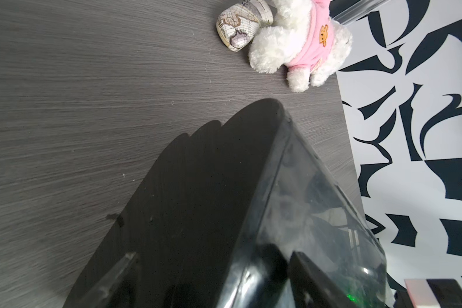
need to line the fingers up with the white plush toy at 305,42, which way, left or right? right
Quick check: fingertips to the white plush toy at 305,42, along the approach axis, how far, in centimetres? Leave out the unit. 38.9
